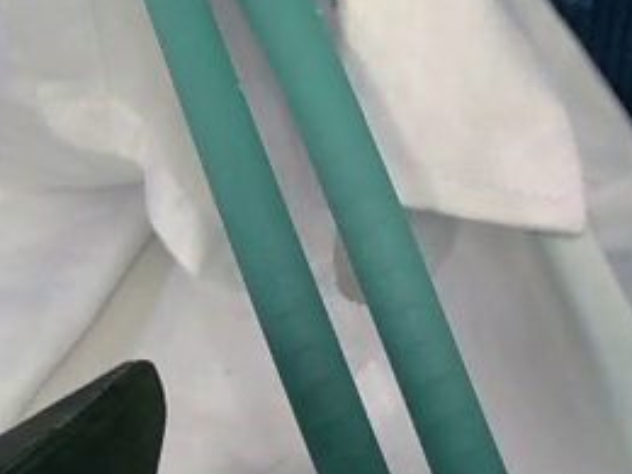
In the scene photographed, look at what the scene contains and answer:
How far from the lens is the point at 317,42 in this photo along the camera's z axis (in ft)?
0.51

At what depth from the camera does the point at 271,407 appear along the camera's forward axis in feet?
1.80

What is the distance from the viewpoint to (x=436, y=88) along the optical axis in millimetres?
165

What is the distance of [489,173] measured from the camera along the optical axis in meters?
0.17

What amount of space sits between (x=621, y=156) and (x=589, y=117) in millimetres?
19

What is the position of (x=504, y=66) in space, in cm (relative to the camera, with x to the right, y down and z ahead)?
(3.4, -3.1, 16.8)

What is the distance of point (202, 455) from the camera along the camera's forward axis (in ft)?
1.80

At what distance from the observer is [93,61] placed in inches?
13.83

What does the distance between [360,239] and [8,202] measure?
0.55m

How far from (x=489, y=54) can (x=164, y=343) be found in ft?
1.46

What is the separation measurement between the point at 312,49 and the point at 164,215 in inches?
8.40

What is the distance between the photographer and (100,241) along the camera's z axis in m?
0.63

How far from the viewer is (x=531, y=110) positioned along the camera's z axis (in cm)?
16.9

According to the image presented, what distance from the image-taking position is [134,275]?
0.62 m

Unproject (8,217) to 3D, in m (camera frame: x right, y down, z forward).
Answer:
(-0.200, -0.012, 0.652)

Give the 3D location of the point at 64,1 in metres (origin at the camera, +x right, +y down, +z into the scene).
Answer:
(-0.085, -0.080, 0.339)
